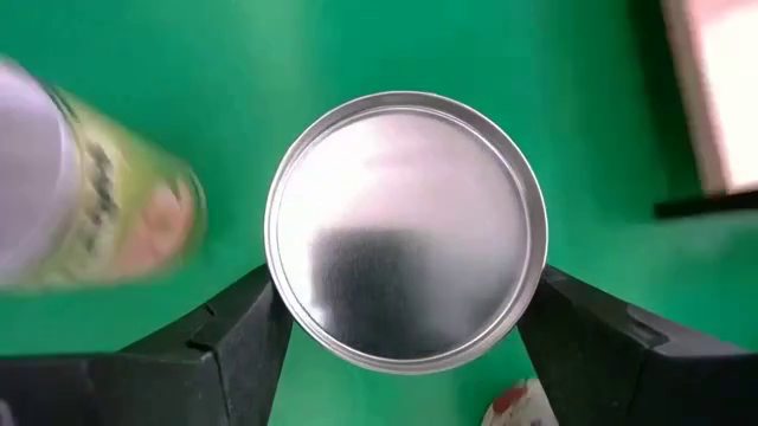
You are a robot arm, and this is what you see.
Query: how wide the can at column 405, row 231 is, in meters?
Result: 0.069
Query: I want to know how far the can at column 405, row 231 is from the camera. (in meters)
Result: 0.096
